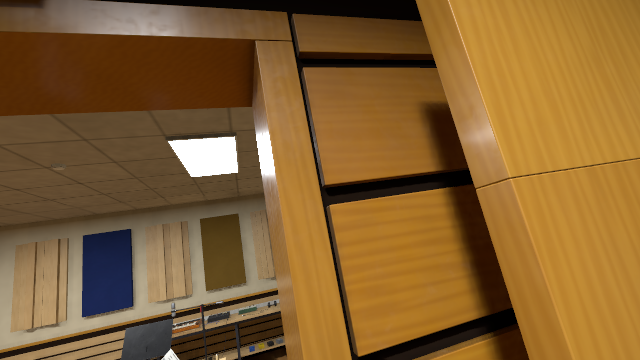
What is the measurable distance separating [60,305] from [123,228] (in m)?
1.39

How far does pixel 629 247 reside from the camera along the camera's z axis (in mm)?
308

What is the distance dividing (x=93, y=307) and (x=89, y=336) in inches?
17.23

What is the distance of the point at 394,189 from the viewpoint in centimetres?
55.2

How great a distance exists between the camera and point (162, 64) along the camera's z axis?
1.778 ft

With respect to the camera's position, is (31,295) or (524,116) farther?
(31,295)

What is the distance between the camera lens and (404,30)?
0.65 metres

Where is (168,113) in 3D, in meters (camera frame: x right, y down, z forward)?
(-1.216, -0.534, 2.233)

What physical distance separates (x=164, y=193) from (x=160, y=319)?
217.7cm

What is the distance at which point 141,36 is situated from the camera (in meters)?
0.47

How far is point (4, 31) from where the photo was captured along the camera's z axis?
418mm

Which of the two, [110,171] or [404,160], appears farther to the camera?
[110,171]

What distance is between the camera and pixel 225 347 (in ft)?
15.80

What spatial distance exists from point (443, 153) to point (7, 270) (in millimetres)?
6597

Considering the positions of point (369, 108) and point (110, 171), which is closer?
point (369, 108)

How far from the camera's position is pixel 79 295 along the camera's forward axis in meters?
4.53

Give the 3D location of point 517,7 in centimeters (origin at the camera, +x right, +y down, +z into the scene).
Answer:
(26.7, -23.3, 37.7)

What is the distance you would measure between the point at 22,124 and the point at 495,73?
2927 millimetres

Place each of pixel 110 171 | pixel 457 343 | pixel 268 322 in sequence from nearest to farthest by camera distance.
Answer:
1. pixel 457 343
2. pixel 110 171
3. pixel 268 322

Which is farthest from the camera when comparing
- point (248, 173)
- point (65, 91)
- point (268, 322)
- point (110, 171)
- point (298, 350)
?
point (268, 322)

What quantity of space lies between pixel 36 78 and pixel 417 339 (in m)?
0.84

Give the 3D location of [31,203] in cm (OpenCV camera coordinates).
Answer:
(-386.0, 31.4, 372.3)

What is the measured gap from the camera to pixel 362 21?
61.9cm
